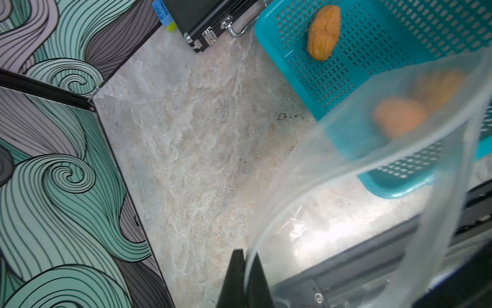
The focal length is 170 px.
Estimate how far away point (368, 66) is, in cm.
34.7
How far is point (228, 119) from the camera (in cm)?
42.9
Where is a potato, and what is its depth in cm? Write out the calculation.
Pixel: (323, 34)
Opposite edges: (309, 28), (339, 36)
Size in pixels = sqrt((339 - 309)**2 + (36 - 28)**2) = 31 px
True size ~ 5.9 cm
Depth = focal length * true size / size in pixels = 170 * 5.9 / 31 = 32.4 cm
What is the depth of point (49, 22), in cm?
41.2
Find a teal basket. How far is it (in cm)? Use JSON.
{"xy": [395, 33], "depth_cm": 33.5}
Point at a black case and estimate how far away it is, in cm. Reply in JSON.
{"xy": [198, 16], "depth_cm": 38.8}
